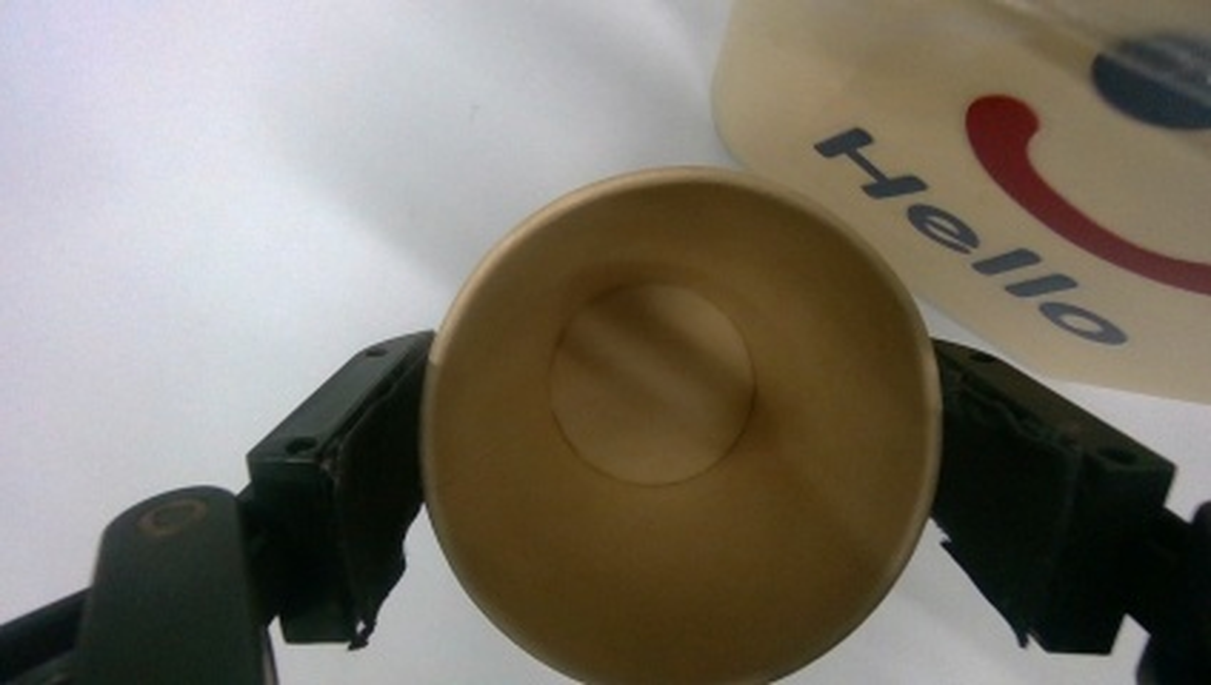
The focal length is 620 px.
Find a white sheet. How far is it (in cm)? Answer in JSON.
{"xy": [258, 184], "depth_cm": 17.2}
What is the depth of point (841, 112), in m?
0.108
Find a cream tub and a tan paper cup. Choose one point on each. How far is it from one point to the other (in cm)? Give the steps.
Cream tub: pixel (986, 172), depth ≈ 9.5 cm
Tan paper cup: pixel (681, 429), depth ≈ 16.2 cm
Gap in the image plane ≈ 6.3 cm
Depth gap = 16.2 − 9.5 = 6.7 cm
Total distance = √(gap in the image plane² + depth gap²) = √(6.3² + 6.7²) = 9.2 cm
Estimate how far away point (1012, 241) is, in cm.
10.9
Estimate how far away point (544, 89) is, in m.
0.171
